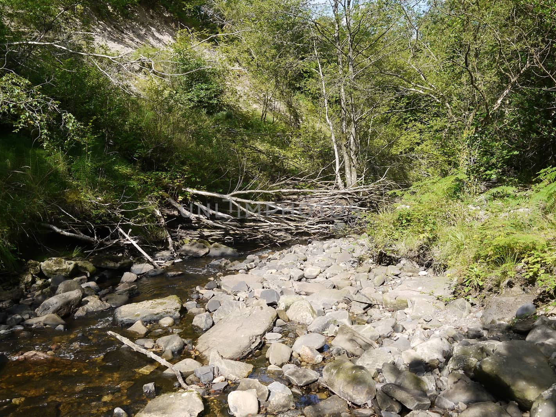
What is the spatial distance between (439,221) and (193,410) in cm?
473

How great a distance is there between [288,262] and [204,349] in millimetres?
3693

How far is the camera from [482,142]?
30.3ft

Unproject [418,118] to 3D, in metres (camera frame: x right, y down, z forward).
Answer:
(5.28, -3.39, 14.07)

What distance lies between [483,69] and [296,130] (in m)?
7.52

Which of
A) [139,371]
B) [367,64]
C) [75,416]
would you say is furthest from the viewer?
[367,64]

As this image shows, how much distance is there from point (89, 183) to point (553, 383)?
27.8 feet

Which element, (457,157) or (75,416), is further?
(457,157)

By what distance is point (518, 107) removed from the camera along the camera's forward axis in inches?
360

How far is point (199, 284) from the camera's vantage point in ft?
23.6

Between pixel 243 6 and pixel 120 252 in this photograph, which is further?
pixel 243 6

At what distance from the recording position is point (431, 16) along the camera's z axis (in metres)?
11.2

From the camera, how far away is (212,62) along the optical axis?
11.5m

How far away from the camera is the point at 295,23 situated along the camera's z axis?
1276 cm

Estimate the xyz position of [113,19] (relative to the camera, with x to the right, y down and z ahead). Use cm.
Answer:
(-895, -1027, 1986)

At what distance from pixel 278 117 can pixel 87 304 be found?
1439 centimetres

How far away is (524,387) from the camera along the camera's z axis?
300 centimetres

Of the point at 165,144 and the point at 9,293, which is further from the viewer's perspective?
the point at 165,144

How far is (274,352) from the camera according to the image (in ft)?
14.3

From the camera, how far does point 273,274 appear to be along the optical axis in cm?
736

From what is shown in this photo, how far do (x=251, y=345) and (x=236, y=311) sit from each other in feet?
3.09

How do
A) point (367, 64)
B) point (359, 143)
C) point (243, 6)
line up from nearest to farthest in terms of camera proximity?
point (367, 64) → point (359, 143) → point (243, 6)

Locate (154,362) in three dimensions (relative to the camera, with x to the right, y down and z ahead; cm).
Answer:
(-148, 184, 438)
